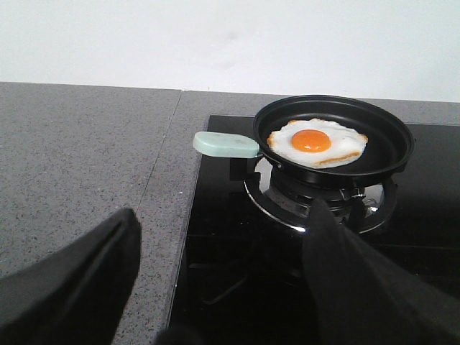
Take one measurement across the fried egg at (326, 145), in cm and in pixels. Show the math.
Actual span ≈ 9.9 cm
Opposite edges: (271, 133), (361, 153)
Apparent span = sqrt((361 - 271)^2 + (153 - 133)^2) = 92 px
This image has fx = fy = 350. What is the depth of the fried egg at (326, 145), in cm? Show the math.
Distance = focal length * actual span / apparent span = 350 * 9.9 / 92 = 37.7 cm
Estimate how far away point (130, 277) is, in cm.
10.5
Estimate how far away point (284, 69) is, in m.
0.638
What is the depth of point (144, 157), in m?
0.482
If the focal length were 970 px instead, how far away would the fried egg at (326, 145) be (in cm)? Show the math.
Distance = focal length * actual span / apparent span = 970 * 9.9 / 92 = 104.4 cm
